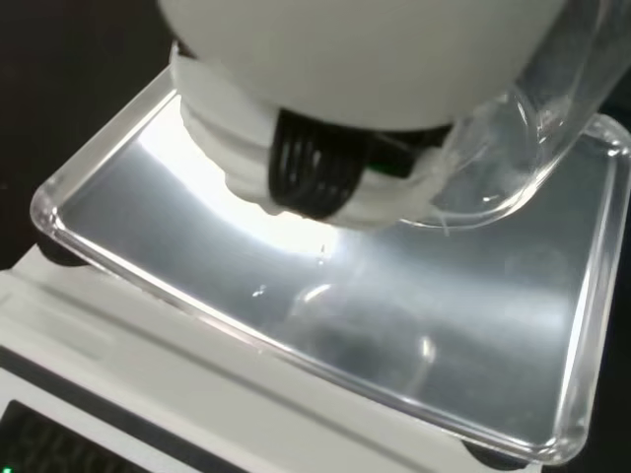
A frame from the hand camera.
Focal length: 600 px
(1) Depth reading at the point at (x=93, y=58)? Answer in a sentence.
Solution: It's roughly 26.9 centimetres from the lens.
(2) So how far away from us is the point at (x=599, y=433) in this picture? Tell me briefly.
Solution: Somewhere near 18.9 centimetres.
(3) what's the real distance the point at (x=61, y=379) to the point at (x=555, y=266)
Tell me briefly.
Solution: Estimated: 16.6 centimetres.
